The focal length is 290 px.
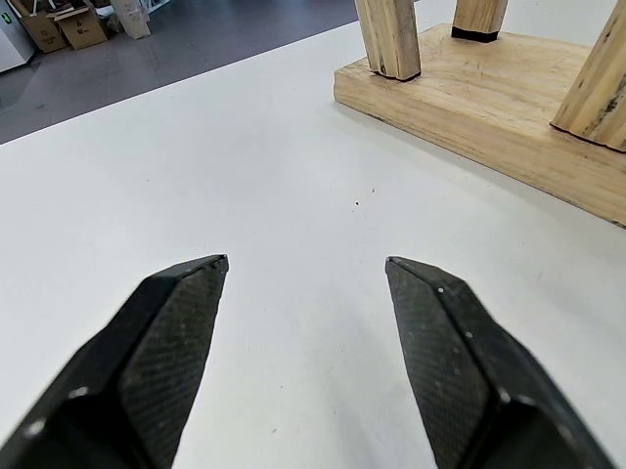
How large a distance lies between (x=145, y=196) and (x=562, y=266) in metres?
0.27

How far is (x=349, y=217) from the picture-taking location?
180mm

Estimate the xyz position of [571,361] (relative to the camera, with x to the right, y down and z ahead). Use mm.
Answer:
(100, 43, 114)

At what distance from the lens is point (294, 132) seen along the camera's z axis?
0.841ft

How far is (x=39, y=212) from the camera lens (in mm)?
237

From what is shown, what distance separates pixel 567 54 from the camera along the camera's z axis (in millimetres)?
220

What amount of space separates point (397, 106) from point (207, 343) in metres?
0.22

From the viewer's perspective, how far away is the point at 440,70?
9.19 inches

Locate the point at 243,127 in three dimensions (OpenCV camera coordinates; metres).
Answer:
(-0.065, -0.114, 0.275)

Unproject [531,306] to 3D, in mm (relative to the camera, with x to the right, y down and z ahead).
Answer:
(95, 25, 129)

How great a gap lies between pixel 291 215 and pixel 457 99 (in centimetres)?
13.8

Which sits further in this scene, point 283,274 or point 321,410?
point 283,274

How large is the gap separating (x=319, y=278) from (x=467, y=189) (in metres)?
0.11

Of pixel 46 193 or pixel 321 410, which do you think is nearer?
pixel 321 410

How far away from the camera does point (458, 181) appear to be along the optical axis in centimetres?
18.7

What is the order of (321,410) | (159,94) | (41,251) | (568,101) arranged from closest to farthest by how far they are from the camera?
1. (321,410)
2. (568,101)
3. (41,251)
4. (159,94)

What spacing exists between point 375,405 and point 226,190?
0.560 ft

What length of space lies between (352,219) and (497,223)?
79mm

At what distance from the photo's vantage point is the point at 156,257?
0.608 ft

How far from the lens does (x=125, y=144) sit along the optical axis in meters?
0.29

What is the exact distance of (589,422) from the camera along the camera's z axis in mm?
101

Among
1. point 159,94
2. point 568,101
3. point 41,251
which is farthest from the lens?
point 159,94

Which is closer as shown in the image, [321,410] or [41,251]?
[321,410]
